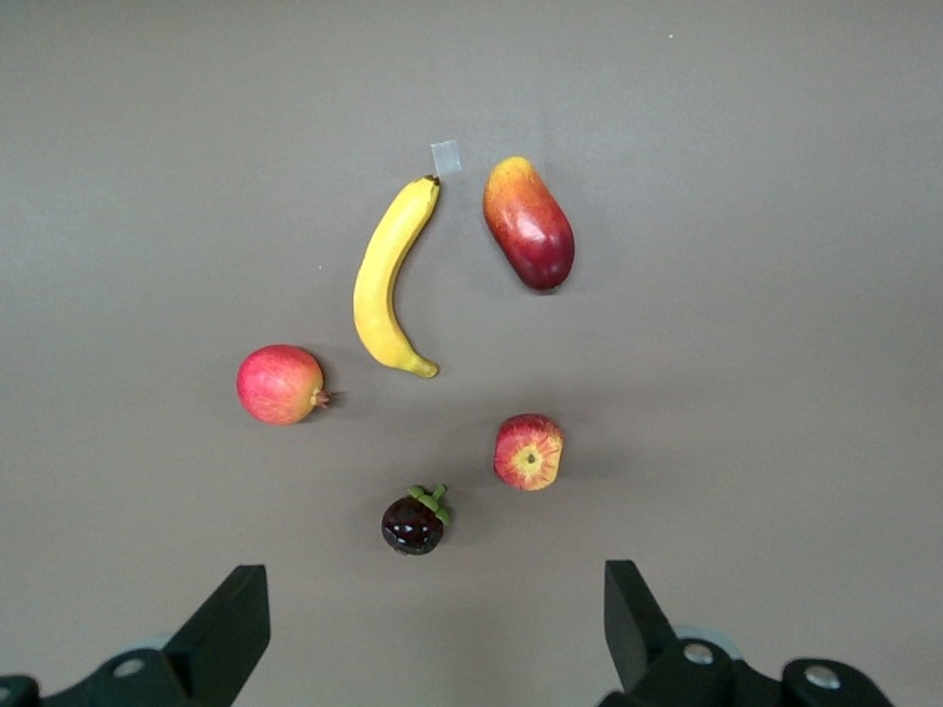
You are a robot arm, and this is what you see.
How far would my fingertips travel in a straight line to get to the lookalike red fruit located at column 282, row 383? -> 39.6 cm
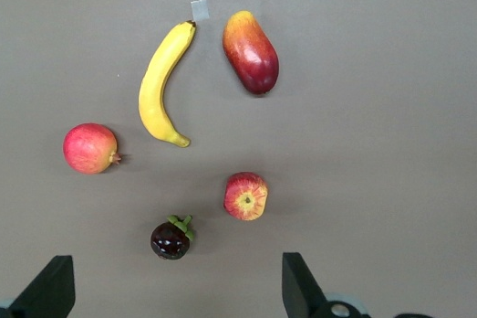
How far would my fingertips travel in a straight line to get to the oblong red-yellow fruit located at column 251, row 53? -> 37.1 cm
